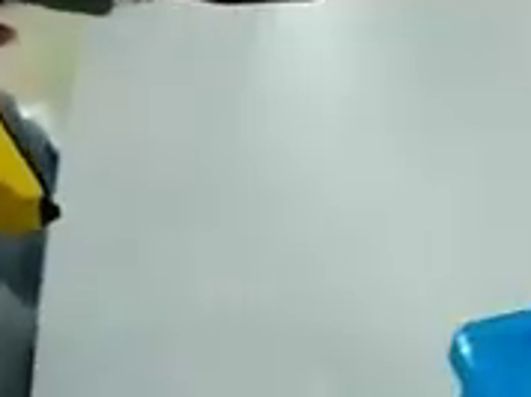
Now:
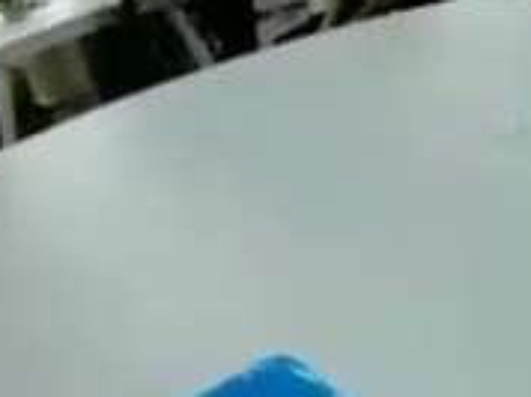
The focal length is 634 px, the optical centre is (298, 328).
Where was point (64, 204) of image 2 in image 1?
[385, 54]
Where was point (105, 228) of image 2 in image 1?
[438, 91]
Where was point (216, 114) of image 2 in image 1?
out of view
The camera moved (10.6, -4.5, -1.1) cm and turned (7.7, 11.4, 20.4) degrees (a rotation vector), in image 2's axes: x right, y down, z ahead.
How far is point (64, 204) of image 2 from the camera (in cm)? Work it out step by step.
Same point in image 1: (385, 54)
Lens distortion: too large to triangulate
Estimated depth ≈ 51.6 cm
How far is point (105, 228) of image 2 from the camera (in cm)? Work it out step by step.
Same point in image 1: (438, 91)
Lens distortion: too large to triangulate
Estimated depth ≈ 46.4 cm
